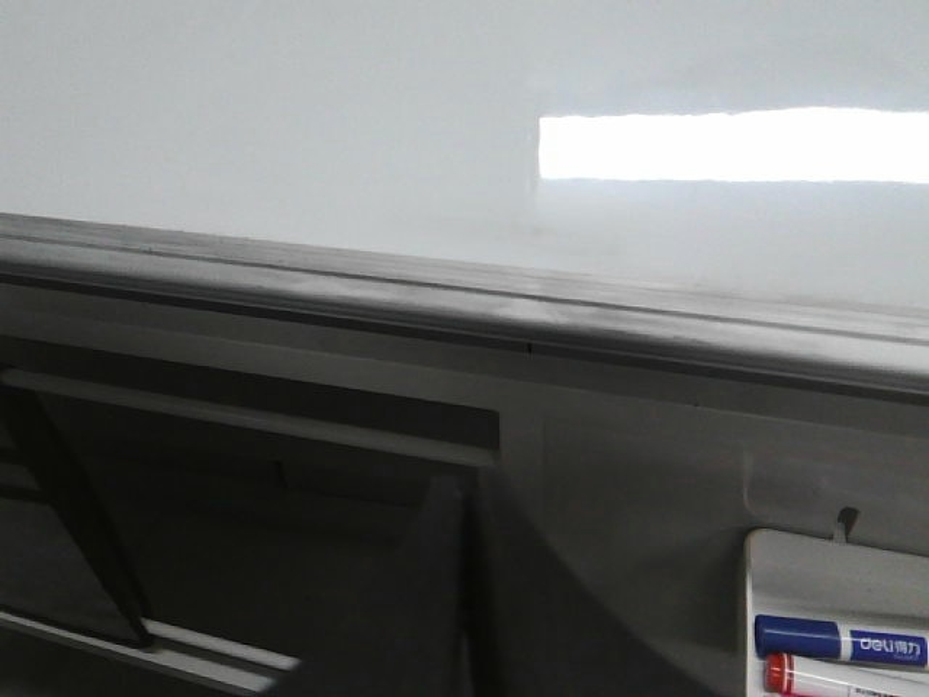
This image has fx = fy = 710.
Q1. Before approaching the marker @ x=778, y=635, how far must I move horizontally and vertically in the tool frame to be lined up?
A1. Right 13.2 cm, then down 15.5 cm.

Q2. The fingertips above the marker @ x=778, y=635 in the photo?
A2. Yes.

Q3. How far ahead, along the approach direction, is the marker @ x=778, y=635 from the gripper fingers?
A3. 13.9 cm.

